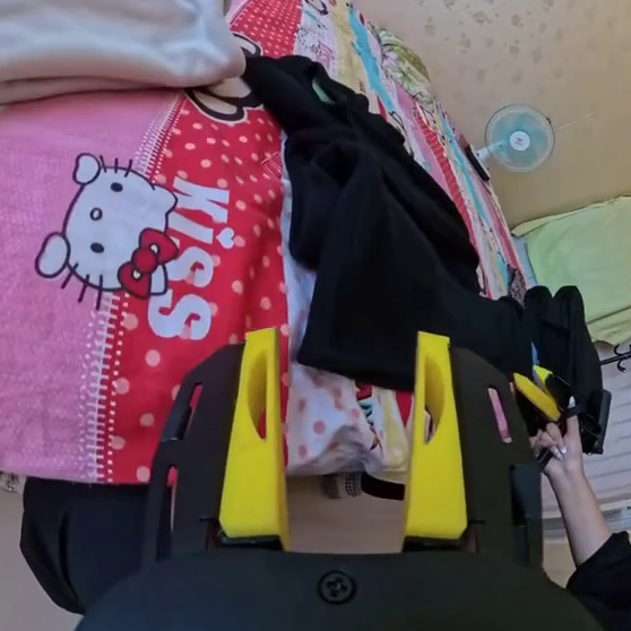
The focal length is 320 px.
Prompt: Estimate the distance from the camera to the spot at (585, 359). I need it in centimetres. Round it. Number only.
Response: 63

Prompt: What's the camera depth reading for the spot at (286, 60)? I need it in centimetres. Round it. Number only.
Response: 35

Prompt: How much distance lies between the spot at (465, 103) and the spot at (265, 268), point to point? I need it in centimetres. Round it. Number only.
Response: 196

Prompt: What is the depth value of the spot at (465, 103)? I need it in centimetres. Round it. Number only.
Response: 150

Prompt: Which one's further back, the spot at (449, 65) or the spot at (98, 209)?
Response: spot at (449, 65)

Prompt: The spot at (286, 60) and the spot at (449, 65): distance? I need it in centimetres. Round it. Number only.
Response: 157

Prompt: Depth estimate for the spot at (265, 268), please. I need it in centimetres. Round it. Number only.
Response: 24

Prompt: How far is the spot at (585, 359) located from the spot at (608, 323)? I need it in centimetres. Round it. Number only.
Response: 189

